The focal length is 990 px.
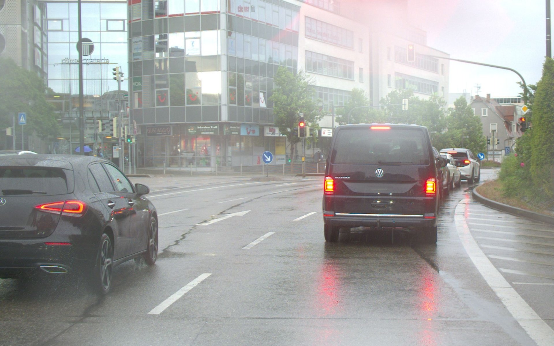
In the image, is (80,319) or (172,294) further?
(172,294)

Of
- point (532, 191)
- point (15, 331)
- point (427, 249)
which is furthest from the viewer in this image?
point (532, 191)

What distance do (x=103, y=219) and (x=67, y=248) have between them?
0.43m

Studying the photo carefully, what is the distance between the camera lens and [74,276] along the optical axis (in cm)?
910

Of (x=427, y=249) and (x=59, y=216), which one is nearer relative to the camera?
(x=59, y=216)

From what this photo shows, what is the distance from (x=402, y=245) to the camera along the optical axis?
50.4ft

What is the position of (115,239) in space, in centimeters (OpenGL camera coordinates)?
(-149, -65, -921)

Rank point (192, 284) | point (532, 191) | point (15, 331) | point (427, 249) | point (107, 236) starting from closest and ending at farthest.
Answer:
point (15, 331)
point (107, 236)
point (192, 284)
point (427, 249)
point (532, 191)

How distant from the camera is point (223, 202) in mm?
26904

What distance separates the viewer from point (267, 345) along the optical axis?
7.90 meters

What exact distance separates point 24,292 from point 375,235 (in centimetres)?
734

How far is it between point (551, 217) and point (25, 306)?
14.3m

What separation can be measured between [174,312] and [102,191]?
146 centimetres

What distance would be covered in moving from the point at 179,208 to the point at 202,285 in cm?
1317

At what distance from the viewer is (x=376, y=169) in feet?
50.4

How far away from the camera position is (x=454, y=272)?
12.4 meters

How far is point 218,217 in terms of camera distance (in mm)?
21460

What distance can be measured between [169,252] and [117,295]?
499 centimetres

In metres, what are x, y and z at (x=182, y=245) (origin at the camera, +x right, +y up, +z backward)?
(-1.46, -1.19, -15.61)

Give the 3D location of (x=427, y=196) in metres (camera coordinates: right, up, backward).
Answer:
(2.36, -0.41, -15.29)

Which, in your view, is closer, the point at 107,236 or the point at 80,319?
the point at 80,319

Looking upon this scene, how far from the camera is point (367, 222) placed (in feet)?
50.3

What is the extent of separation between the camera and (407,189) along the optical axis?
1532 cm
